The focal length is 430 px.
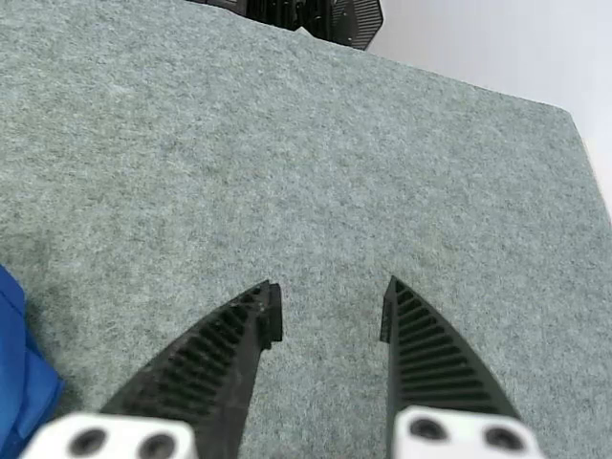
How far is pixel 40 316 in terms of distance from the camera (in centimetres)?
23.2

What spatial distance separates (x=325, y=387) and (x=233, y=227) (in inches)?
4.51

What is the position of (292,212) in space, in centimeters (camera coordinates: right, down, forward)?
(-0.6, -0.7, 29.9)

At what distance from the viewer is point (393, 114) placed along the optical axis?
0.361m

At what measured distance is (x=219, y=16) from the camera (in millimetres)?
348

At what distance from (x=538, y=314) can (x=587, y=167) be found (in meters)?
0.171

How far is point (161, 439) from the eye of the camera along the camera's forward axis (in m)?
0.073

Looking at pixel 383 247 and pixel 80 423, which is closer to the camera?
pixel 80 423

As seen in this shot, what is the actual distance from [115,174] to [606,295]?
0.385 m

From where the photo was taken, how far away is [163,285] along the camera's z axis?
0.256m

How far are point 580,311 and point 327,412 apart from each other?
0.224 meters

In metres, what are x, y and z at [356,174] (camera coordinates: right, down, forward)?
(0.042, -0.036, 0.327)

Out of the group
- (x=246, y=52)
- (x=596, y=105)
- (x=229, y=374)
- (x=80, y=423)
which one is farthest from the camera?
(x=596, y=105)

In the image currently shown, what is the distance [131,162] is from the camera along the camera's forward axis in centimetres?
27.9

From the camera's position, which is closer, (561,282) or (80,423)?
(80,423)

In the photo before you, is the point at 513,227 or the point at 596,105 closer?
the point at 513,227

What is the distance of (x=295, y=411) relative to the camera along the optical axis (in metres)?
0.251

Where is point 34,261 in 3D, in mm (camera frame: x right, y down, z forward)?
(-147, 21, 241)

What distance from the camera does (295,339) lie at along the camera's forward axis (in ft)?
0.874

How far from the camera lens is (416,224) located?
0.326 metres

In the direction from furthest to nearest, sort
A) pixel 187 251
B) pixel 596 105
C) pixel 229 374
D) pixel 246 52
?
pixel 596 105
pixel 246 52
pixel 187 251
pixel 229 374

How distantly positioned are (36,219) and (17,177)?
2.9cm

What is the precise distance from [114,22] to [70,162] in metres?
0.119
